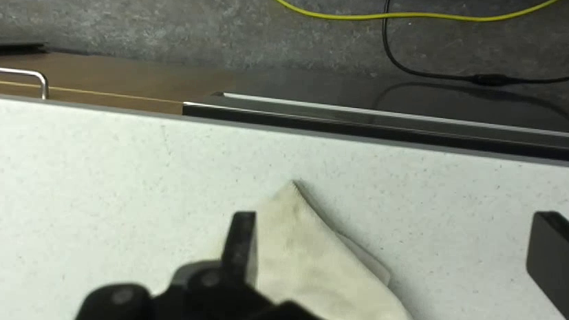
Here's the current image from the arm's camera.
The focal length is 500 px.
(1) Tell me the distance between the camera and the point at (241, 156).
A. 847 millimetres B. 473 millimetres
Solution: B
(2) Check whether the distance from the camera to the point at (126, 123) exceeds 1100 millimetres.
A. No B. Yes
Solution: A
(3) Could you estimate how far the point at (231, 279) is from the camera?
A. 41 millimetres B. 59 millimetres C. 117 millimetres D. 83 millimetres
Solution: C
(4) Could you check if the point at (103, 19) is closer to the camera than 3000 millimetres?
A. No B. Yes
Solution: B
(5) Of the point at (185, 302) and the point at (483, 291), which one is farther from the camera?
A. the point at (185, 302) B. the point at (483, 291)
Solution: B
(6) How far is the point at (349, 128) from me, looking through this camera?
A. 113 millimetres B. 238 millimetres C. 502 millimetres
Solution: C
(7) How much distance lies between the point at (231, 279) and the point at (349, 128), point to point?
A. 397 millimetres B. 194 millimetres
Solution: A
